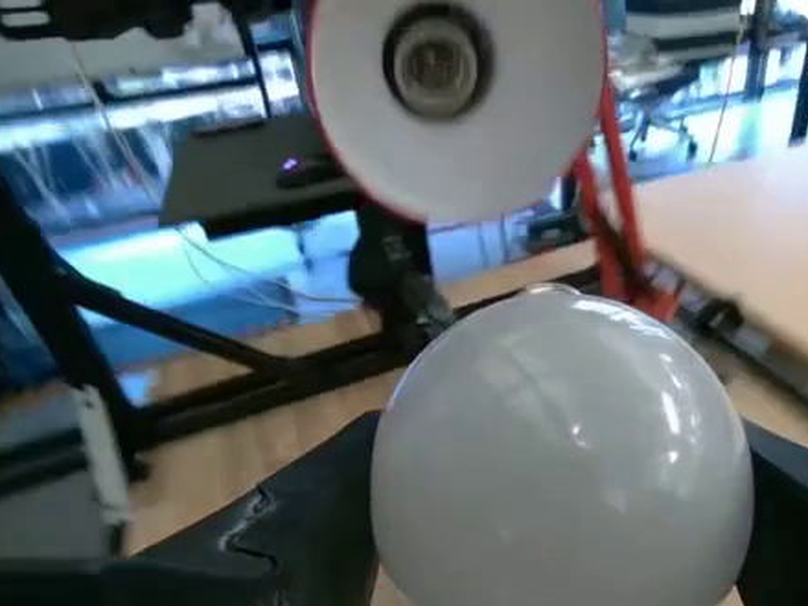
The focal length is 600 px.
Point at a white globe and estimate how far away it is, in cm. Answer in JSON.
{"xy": [562, 470], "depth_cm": 7.7}
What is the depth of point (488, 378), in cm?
8.2
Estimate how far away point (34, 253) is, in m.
0.583
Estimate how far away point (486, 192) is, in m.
0.269
